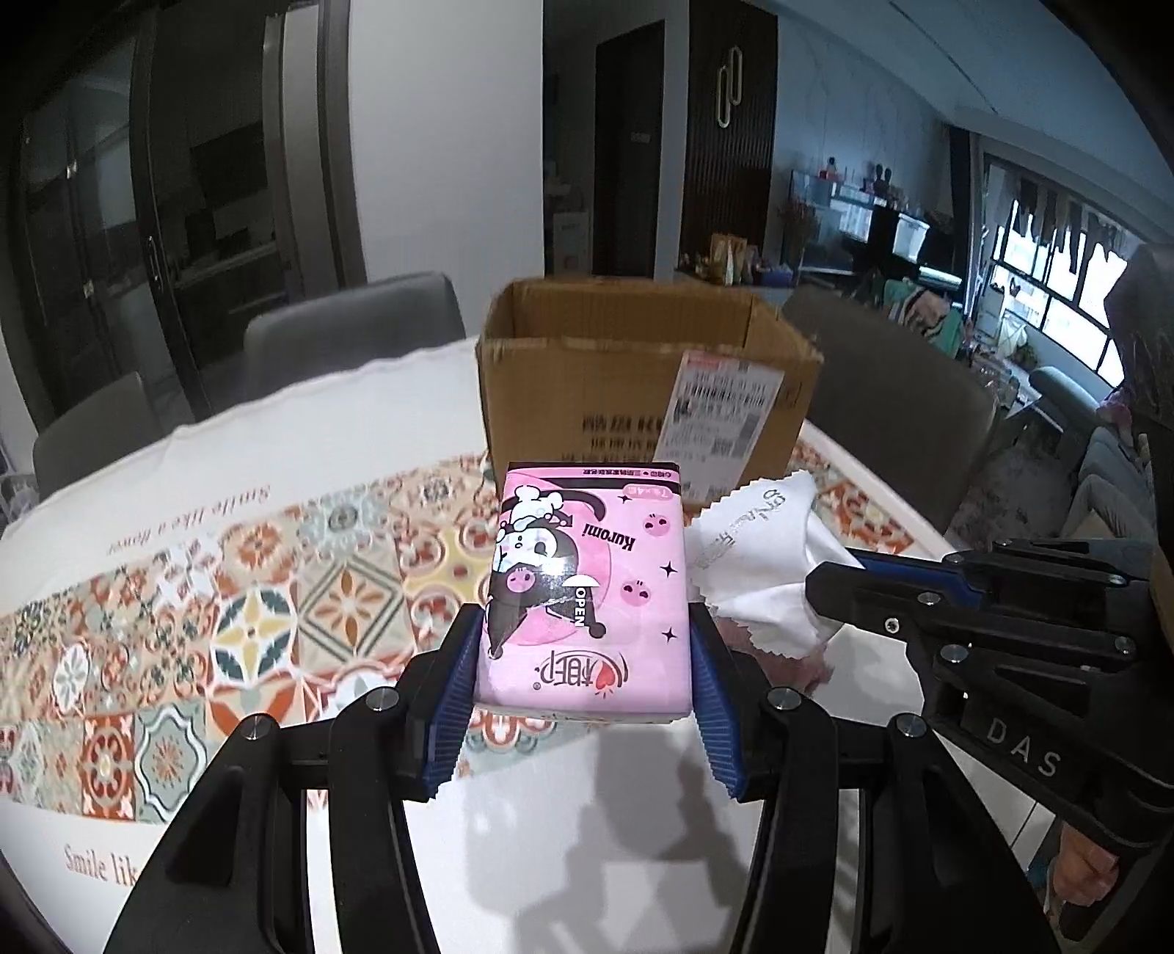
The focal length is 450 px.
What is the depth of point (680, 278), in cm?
228.1
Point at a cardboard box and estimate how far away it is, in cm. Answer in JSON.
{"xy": [580, 362], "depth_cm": 26.8}
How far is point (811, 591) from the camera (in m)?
0.133
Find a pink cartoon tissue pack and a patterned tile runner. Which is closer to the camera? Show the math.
Pink cartoon tissue pack: pixel (585, 634), depth ≈ 10.3 cm
Patterned tile runner: pixel (271, 594), depth ≈ 29.2 cm
Compare the depths: 10.3 < 29.2
Closer: pink cartoon tissue pack
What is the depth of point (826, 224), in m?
2.362
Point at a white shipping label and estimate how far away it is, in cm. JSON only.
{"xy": [723, 398], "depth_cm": 28.4}
